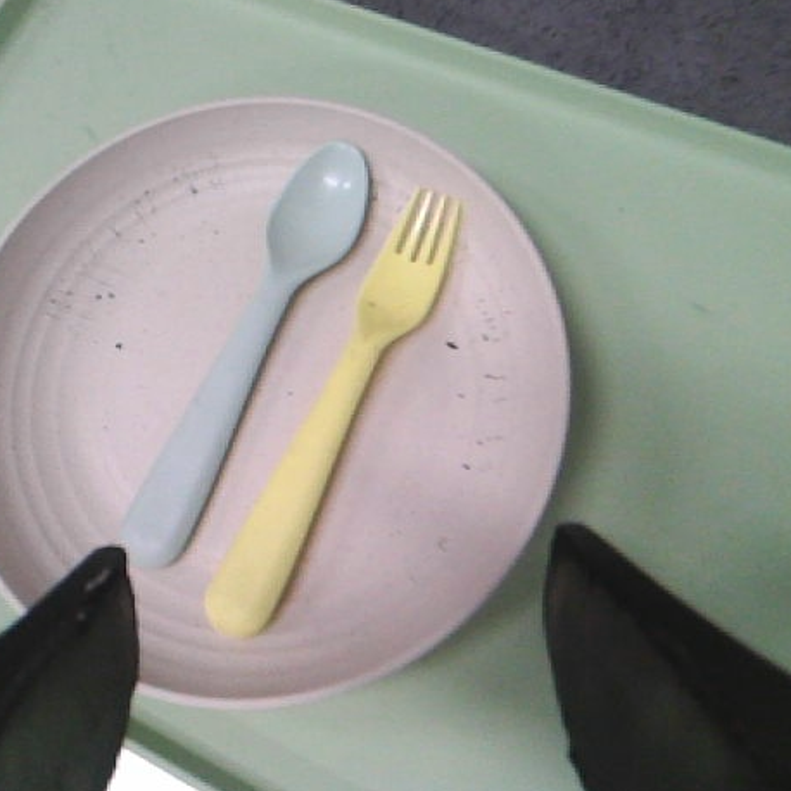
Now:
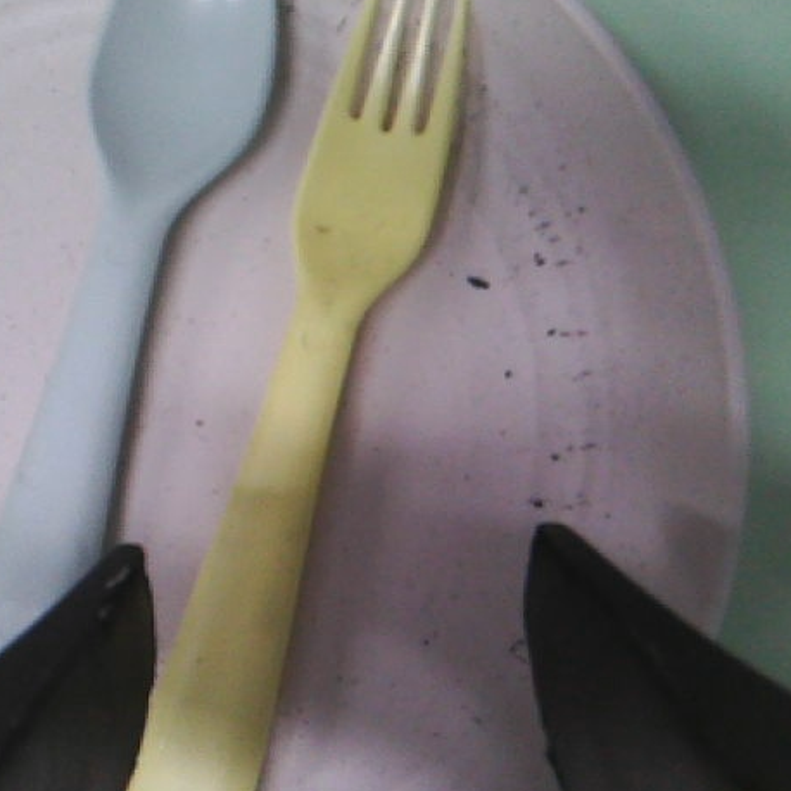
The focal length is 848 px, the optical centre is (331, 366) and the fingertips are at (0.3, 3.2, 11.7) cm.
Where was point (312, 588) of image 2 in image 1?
[334, 491]
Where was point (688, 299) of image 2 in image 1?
[552, 359]
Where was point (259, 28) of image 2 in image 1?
[356, 202]
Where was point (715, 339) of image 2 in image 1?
[559, 378]
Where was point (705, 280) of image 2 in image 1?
[556, 347]
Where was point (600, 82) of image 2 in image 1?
[519, 249]
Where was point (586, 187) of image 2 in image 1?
[511, 301]
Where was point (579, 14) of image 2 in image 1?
[511, 218]
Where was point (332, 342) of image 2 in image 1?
[366, 356]
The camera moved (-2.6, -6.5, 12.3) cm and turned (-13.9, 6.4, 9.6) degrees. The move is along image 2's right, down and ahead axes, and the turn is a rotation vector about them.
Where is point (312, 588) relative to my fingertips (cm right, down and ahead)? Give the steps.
In image 1: (334, 491)
Lens distortion: small
Without the rotation = (334, 491) rotated by (13.9, -6.4, -9.6) degrees = (243, 291)
Parallax in y = 291 - 588 = -297 px
Pixels from centre = 291 - 366 = -75 px
Depth = (focal length · move down - pixels from centre · move ahead) / parallax = (848 · (-6.5) - (-75) · 12.3) / (-297) = (-5512 - (-922.5)) / (-297) = -4589.5 / (-297) = 15.5 cm
Right of the camera = (x - centre x) · depth / focal length = (312 - 331) · 15.5 / 848 = -0.3 cm
Down from the camera = (y - centre y) · depth / focal length = (588 - 366) · 15.5 / 848 = 4.1 cm
From the fingertips = (right, down, depth) - fingertips = (-0.3, 4.1, 15.5) - (0.3, 3.2, 11.7) = (-0.6, 0.9, 3.8) cm
Is that point where the fingertips would close? no
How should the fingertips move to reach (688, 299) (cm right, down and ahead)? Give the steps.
In image 1: (552, 359)
Lens distortion: small
Without the rotation = (552, 359) rotated by (13.9, -6.4, -9.6) degrees = (438, 122)
Parallax in x = 438 - 688 = -250 px
Pixels from centre = 438 - 331 = 107 px
Depth = (focal length · move right - pixels from centre · move ahead) / parallax = (848 · (-2.6) - 107 · 12.3) / (-250) = (-2204.8 - 1316.1) / (-250) = -3520.9 / (-250) = 14.1 cm
Right of the camera = (x - centre x) · depth / focal length = (688 - 331) · 14.1 / 848 = 5.9 cm
Down from the camera = (y - centre y) · depth / focal length = (299 - 366) · 14.1 / 848 = -1.1 cm
From the fingertips = (right, down, depth) - fingertips = (5.9, -1.1, 14.1) - (0.3, 3.2, 11.7) = (5.6, -4.3, 2.4) cm
Is that point where the fingertips would close? no
